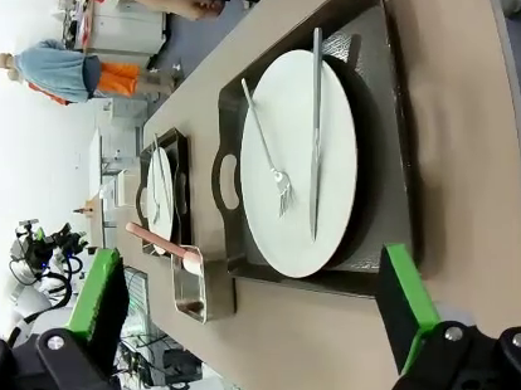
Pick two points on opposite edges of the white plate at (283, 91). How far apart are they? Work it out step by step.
Real span ≈ 25.6 cm
Opposite edges: (298, 50), (298, 277)
Span in the image = 277 - 50 = 227 px
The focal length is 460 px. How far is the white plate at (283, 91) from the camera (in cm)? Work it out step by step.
Depth = focal length * real span / span in the image = 460 * 25.6 / 227 = 51.9 cm
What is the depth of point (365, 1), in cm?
42.4
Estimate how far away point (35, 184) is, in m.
4.487
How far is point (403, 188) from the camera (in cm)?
38.3
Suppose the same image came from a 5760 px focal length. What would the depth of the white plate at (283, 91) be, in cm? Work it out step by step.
Depth = focal length * real span / span in the image = 5760 * 25.6 / 227 = 649.6 cm
